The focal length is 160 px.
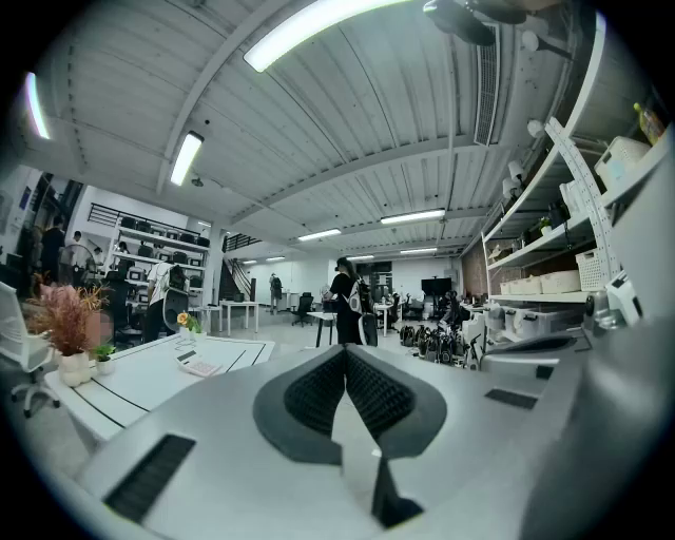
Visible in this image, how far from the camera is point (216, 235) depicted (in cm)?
335.2

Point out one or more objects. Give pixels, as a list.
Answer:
- table (127, 384)
- calculator (199, 369)
- person (343, 297)

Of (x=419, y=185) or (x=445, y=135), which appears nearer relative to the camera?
(x=445, y=135)

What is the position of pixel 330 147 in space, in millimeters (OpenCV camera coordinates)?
(-137, -1614, 1797)

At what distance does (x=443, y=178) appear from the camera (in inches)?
86.56

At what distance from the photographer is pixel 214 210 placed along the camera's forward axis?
10.343ft

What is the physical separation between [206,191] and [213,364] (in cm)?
348.0

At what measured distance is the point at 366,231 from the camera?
164.98 inches

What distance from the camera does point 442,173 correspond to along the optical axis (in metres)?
2.085

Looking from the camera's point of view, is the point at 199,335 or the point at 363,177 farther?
the point at 363,177

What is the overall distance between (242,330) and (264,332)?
0.587 metres

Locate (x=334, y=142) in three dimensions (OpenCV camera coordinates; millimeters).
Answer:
(-78, -1610, 1714)

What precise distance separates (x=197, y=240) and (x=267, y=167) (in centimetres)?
225.8

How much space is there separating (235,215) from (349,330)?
3.879m

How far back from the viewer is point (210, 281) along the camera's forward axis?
121.07 inches

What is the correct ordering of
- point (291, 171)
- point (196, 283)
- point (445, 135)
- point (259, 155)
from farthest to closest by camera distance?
point (196, 283) > point (291, 171) > point (259, 155) > point (445, 135)

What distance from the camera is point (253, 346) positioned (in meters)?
0.730

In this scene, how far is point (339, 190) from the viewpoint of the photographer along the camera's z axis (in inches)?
107.37
